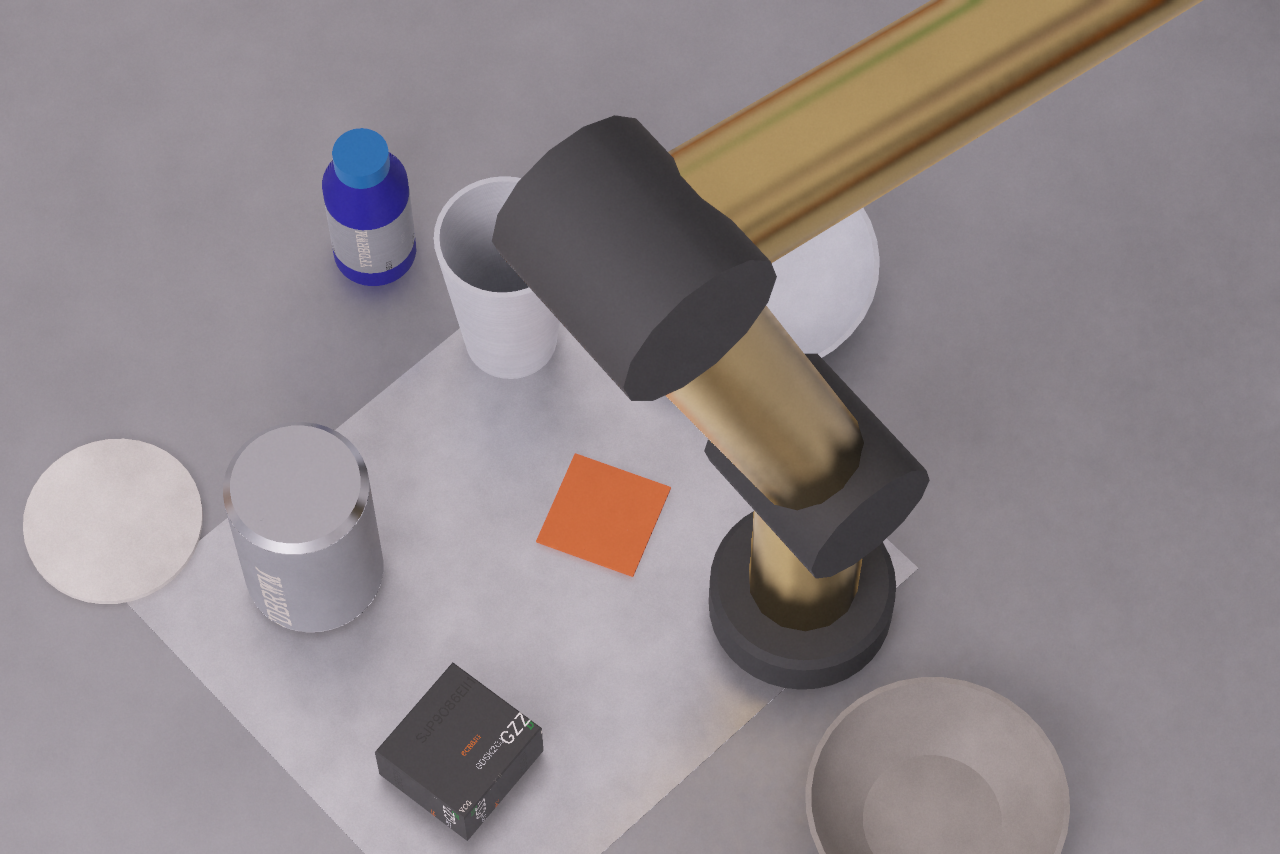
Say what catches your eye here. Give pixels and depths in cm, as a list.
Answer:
- coaster [113, 521]: 171.9 cm
- tile [603, 515]: 172.2 cm

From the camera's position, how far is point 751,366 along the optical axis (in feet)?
4.282

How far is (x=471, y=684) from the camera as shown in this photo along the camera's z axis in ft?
5.397

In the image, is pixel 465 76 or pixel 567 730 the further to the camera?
pixel 465 76

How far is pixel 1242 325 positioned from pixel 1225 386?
0.040 metres

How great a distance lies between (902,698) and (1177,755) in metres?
0.149

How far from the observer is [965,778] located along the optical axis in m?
1.656

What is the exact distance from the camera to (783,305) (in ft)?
5.833

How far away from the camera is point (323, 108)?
1.840m

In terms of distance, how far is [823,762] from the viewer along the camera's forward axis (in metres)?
1.633

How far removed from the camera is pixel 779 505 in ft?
4.974

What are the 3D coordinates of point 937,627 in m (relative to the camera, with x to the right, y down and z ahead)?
(0.158, 0.107, 1.698)

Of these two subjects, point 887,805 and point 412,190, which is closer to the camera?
point 887,805

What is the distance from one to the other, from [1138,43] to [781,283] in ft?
0.874

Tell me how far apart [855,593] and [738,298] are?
48.5cm

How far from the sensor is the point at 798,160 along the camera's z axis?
4.013 feet

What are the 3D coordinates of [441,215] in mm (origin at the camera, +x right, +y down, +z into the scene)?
(-104, -111, 1677)
